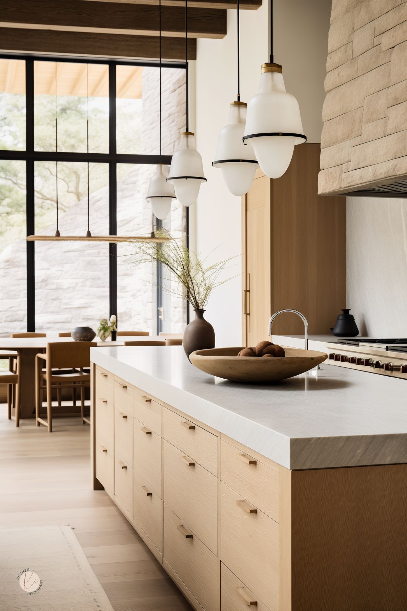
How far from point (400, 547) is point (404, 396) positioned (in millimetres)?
645

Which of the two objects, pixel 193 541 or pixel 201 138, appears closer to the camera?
pixel 193 541

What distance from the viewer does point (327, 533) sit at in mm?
1493

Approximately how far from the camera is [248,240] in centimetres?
563

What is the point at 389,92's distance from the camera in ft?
10.5

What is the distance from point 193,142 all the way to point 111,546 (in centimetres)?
206

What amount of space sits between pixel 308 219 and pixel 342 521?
12.8 feet

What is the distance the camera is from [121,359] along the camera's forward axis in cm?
340

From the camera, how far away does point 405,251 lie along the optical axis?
14.5ft

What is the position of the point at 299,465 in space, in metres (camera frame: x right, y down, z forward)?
(0.21, 0.35, 1.46)

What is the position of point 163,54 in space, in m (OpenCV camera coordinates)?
(-0.44, -2.78, 7.45)

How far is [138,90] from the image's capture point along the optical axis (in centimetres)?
792

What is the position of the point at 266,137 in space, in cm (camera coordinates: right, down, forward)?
(22, -57, 229)

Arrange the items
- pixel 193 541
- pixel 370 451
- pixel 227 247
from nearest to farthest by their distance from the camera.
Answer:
pixel 370 451 → pixel 193 541 → pixel 227 247

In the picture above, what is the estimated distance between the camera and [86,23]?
6574 mm

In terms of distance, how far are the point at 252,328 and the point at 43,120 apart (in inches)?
151

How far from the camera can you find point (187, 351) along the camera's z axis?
10.9 ft

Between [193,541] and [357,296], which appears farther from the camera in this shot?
[357,296]

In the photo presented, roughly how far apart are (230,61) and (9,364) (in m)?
3.71

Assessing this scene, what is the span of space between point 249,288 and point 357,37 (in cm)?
248

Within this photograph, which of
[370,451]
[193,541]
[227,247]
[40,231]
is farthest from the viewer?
[40,231]

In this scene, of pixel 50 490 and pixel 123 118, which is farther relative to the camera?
pixel 123 118

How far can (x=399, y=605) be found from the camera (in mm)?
1540
